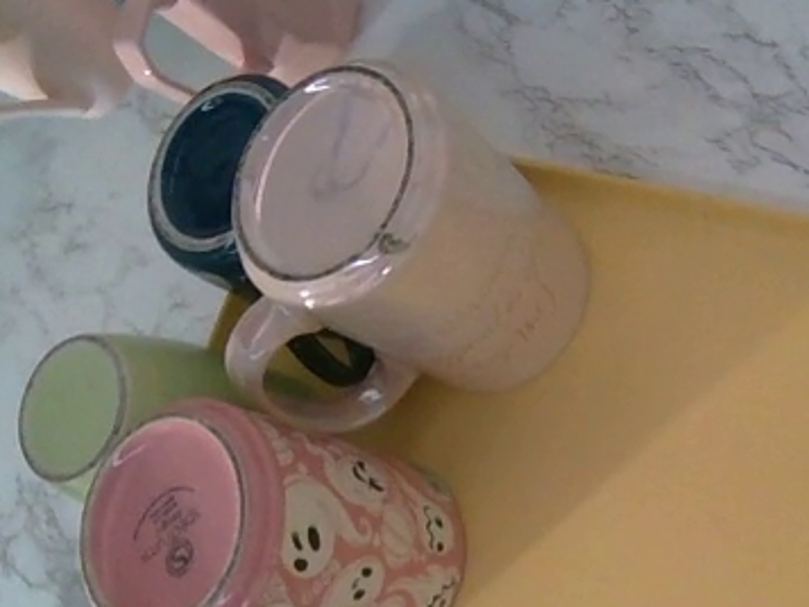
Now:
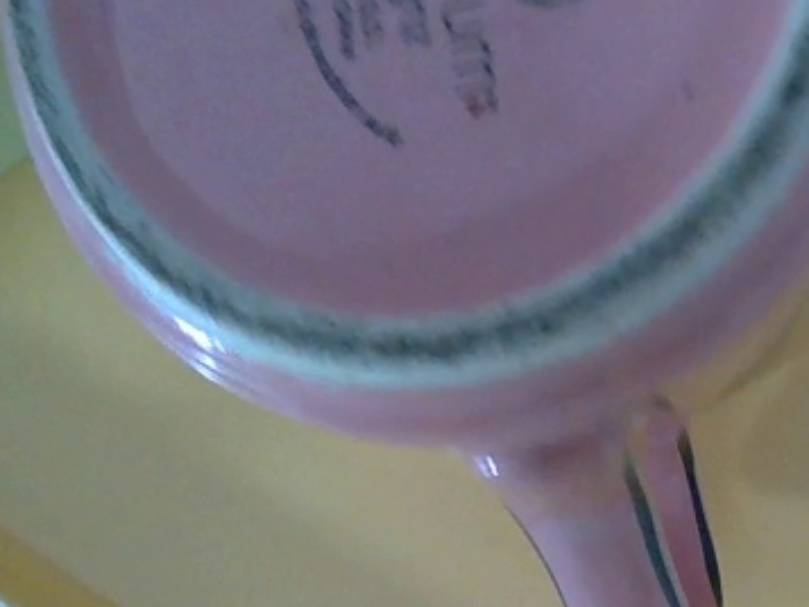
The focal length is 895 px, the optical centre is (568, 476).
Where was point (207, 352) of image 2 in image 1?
moved
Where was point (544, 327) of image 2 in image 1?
moved
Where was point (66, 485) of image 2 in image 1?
out of view
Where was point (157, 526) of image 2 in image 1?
out of view
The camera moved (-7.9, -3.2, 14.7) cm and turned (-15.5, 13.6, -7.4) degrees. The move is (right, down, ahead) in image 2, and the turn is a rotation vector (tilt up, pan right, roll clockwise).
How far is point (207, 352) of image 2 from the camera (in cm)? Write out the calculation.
Same point in image 1: it moved, so can't triangulate
Depth by eye ~ 8.2 cm
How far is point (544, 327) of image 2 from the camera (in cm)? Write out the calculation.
Same point in image 1: it moved, so can't triangulate
Depth by eye ~ 7.8 cm
